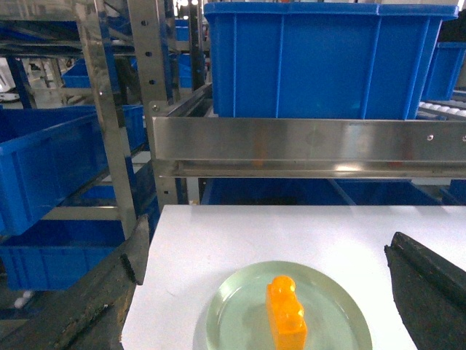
Is the hand placed to the left of the orange-yellow block at column 285, row 311? (Y/N)
Y
Do the gripper's fingertips sit within 90cm of the large deep blue plastic crate at column 296, row 60, measured in a straight line? (Y/N)
Y
Does a 20cm forward stroke of the gripper carry the fingertips past the orange-yellow block at column 285, row 311? (Y/N)
Y
Could the fingertips reach the green plate at column 237, row 313 by traveling at most 10cm in a straight line? (Y/N)
N
Should the gripper move up or down in the image if it needs to get away from the orange-yellow block at column 285, row 311?
up
